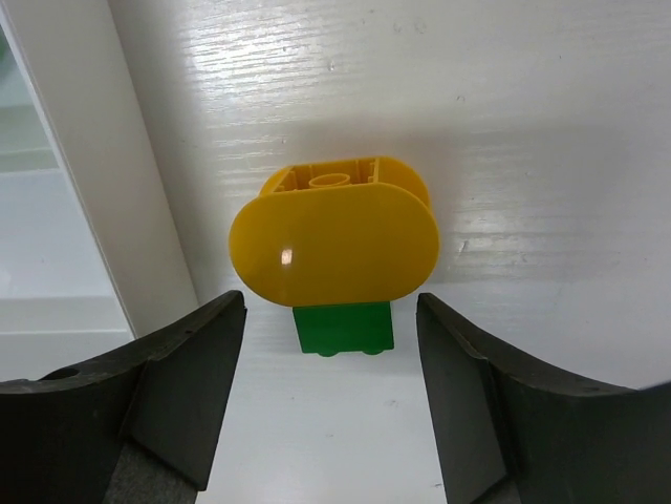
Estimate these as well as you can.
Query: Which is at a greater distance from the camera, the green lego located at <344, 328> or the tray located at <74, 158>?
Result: the green lego
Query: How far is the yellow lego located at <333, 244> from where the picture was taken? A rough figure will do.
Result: ~11cm
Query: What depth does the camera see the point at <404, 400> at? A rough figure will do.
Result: ~19cm
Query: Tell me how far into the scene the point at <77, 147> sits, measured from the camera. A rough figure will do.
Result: ~11cm
